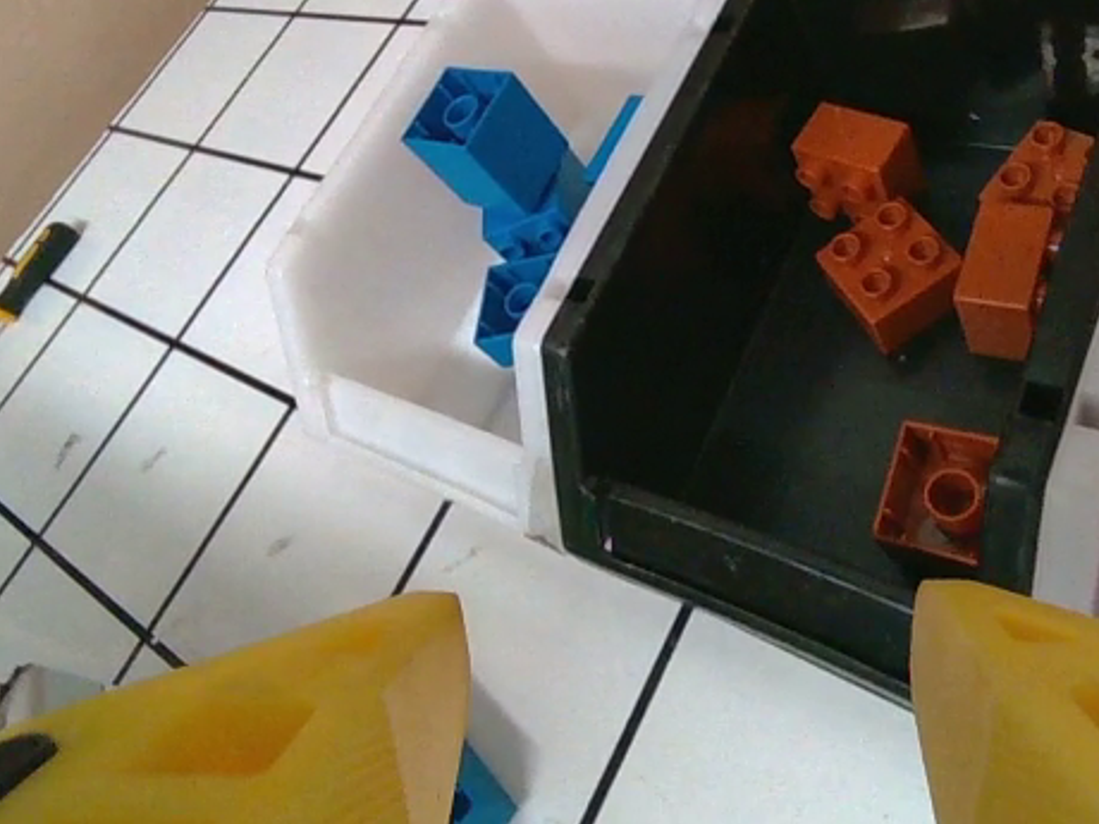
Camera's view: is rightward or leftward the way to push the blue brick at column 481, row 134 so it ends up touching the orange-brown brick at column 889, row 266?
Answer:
Rightward
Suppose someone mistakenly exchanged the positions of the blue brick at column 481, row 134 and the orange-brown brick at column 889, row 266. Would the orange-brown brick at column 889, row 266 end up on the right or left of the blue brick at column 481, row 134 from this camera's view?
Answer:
Left
